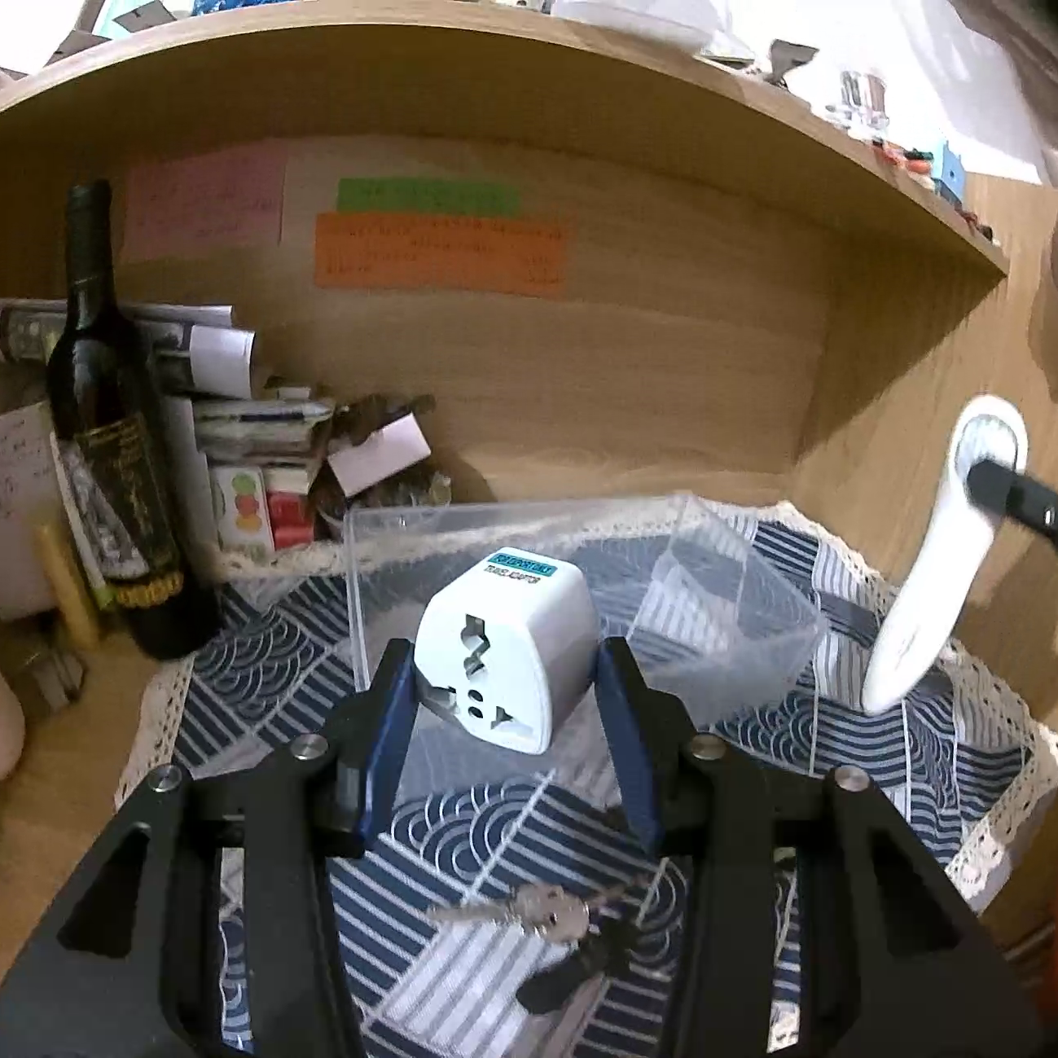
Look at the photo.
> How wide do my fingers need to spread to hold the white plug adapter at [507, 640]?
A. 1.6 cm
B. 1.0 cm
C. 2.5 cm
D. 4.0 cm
D. 4.0 cm
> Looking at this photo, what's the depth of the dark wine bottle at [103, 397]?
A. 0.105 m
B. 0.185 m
B. 0.185 m
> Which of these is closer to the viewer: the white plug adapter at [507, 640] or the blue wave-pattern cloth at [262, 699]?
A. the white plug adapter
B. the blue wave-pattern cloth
A. the white plug adapter
